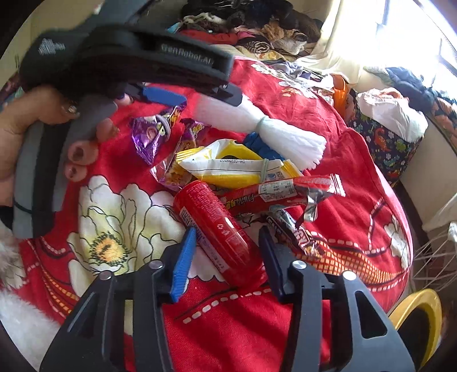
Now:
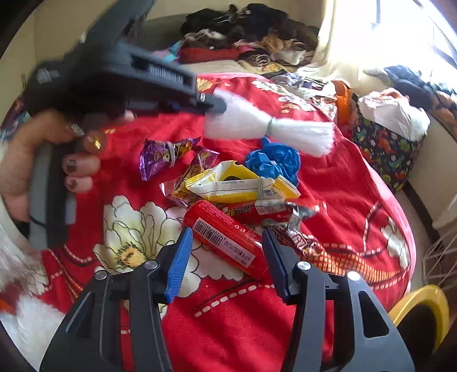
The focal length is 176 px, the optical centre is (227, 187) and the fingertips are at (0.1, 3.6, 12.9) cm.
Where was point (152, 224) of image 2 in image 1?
[133, 211]
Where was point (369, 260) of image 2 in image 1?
[374, 259]
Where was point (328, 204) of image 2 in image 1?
[333, 196]
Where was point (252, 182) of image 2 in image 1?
[254, 164]
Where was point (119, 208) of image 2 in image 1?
[96, 191]
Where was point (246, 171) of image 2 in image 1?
[247, 151]
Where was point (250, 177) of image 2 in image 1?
[252, 158]
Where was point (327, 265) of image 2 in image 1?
[334, 263]
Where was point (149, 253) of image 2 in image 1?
[128, 245]
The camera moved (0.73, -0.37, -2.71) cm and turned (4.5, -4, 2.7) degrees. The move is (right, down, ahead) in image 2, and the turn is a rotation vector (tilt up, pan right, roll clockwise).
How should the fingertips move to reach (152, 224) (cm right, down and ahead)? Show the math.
Same point in image 1: (133, 211)
Lens distortion: too large to triangulate
Estimated depth ≈ 15.1 cm
Right of the camera ≈ -7.0 cm
Down from the camera ≈ 3.4 cm
From the fingertips = (right, down, depth) − fingertips = (-7.0, 3.4, 15.1) − (0.1, 3.6, 12.9) = (-7.1, -0.2, 2.2) cm
Is that point where the fingertips would close? no
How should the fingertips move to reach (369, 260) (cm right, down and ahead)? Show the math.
Same point in image 1: (374, 259)
Lens distortion: too large to triangulate
Estimated depth ≈ 13.0 cm
Right of the camera ≈ 15.3 cm
Down from the camera ≈ 7.8 cm
From the fingertips = (right, down, depth) − fingertips = (15.3, 7.8, 13.0) − (0.1, 3.6, 12.9) = (15.2, 4.2, 0.1) cm
Is that point where the fingertips would close? no
